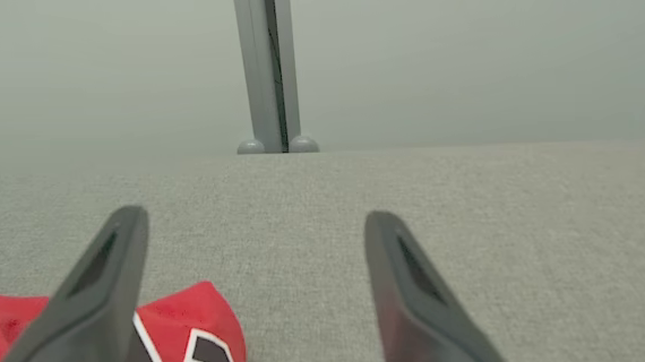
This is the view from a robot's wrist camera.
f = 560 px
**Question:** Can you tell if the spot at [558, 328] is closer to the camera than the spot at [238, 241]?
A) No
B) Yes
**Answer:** B

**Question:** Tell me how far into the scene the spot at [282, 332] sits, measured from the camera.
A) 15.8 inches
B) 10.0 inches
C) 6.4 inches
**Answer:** B

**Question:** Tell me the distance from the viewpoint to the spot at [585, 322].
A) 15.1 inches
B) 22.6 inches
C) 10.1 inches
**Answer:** C

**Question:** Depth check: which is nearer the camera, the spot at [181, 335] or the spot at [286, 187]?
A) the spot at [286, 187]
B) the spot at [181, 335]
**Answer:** B

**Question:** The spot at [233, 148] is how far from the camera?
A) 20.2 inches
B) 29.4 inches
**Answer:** B

